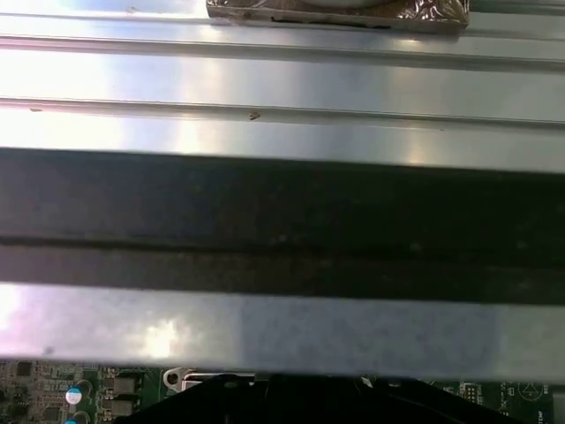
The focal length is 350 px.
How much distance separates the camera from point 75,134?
0.212m

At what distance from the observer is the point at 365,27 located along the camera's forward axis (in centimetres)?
21.8

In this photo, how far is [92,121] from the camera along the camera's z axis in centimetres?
21.4

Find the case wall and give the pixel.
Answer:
[282, 222]

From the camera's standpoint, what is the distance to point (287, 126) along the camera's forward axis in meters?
0.217

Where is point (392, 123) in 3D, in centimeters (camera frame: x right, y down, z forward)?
(6.9, -5.7, 21.6)

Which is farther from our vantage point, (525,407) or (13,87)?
(13,87)

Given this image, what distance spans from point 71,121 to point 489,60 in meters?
0.263

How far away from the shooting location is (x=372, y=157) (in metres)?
0.214

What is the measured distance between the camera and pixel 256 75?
21.6 cm

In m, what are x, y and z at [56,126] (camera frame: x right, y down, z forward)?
(-0.137, -0.055, 0.212)

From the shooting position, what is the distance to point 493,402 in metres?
0.173

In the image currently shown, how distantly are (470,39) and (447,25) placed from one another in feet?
0.063

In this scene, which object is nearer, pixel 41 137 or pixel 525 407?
pixel 525 407

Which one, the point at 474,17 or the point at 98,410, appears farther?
the point at 474,17

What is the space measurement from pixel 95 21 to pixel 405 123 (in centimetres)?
20.4

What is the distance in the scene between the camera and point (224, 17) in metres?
0.216

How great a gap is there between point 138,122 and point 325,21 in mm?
131
